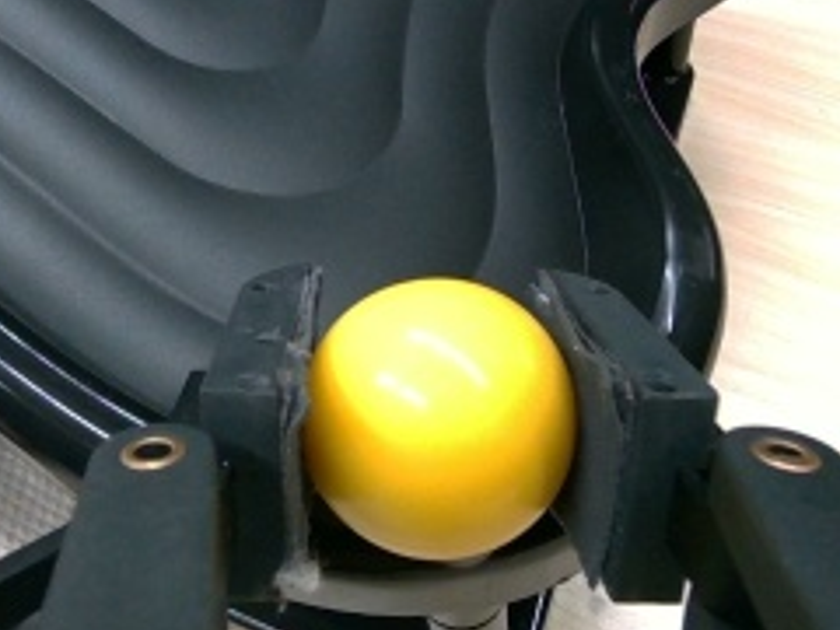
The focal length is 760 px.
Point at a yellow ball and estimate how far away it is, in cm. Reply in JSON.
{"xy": [442, 390], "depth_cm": 8.2}
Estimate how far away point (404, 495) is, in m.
0.080
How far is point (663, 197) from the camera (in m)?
0.133
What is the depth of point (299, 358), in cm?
8.3
